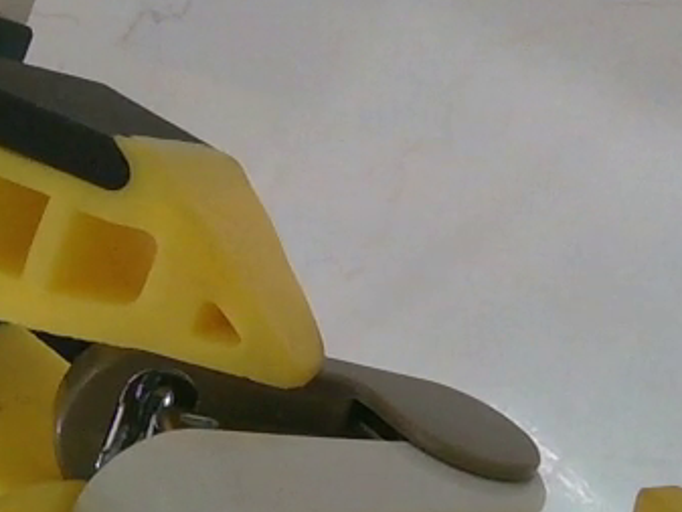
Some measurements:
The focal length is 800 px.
Say whether point (458, 357) is located less than 20 centimetres from the camera that shot this. Return a boolean. -> false
Compare point (654, 67) with point (296, 379): which one is closer to the camera? -> point (296, 379)
What depth would a depth sensor at the camera report for point (620, 168) (centimeters)? Round it. Write numbers in words. -> twenty-six centimetres
